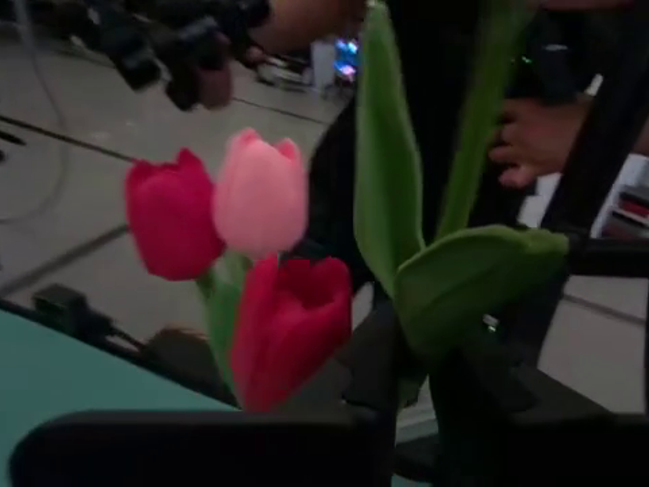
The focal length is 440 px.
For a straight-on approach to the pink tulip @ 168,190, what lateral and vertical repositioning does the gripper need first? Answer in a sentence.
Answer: To line the gripper up with the pink tulip @ 168,190, it should move 8.3 centimetres left and 2.3 centimetres up.
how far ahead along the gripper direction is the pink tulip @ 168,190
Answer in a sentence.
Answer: The fingertips would come level with the pink tulip @ 168,190 after a forward move of 5.2 centimetres.
